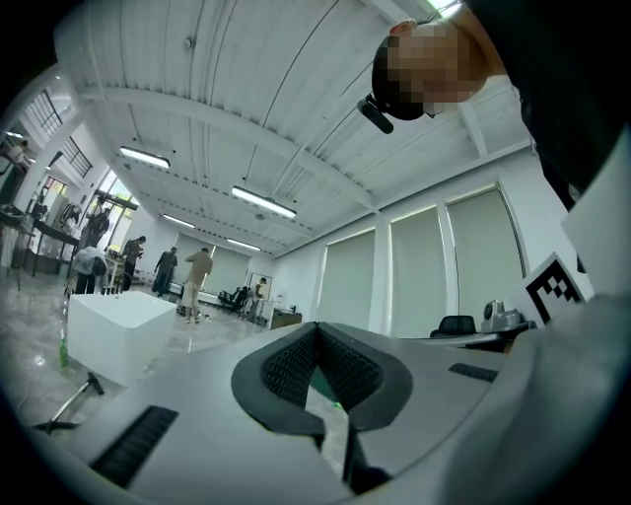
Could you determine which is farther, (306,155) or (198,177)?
(198,177)

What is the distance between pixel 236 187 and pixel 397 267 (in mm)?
2824

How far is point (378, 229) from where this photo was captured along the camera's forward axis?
2.43 meters

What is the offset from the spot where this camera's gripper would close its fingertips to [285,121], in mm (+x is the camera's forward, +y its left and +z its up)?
(1274, 345, 1552)

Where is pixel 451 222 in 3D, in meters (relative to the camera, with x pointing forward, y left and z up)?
(1.546, -1.798, 0.384)

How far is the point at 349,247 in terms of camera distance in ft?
10.13

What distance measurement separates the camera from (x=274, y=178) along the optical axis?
2306 mm

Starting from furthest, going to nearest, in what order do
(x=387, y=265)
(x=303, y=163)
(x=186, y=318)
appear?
(x=186, y=318) > (x=387, y=265) > (x=303, y=163)

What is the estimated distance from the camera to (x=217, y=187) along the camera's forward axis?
105.31 inches

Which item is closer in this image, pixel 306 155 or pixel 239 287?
pixel 306 155

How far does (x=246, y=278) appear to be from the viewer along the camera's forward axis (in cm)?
524.3

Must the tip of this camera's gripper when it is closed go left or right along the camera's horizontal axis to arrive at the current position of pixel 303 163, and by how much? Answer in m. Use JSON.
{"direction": "left", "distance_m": 0.153}

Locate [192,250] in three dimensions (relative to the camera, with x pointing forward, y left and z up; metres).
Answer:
(4.651, 4.535, 0.054)

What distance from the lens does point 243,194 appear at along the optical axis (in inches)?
88.80

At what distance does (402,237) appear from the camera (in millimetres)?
2119

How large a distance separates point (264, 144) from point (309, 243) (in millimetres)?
3085

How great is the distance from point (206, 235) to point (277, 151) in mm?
4720

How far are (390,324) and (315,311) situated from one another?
1835mm

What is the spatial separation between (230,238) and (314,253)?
294.5cm

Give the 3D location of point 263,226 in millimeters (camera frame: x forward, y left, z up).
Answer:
(4162, 1476, 730)

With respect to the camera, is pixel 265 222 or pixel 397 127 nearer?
pixel 397 127

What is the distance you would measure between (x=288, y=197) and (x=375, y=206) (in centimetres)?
160.7

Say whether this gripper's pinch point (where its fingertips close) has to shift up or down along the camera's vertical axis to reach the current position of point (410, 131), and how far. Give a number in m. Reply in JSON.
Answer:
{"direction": "up", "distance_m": 1.372}

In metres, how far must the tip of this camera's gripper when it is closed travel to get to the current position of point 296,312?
4.05

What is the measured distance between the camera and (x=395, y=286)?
2.01m

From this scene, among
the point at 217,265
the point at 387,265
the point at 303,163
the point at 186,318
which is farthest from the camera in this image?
the point at 217,265

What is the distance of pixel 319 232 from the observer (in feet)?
11.99
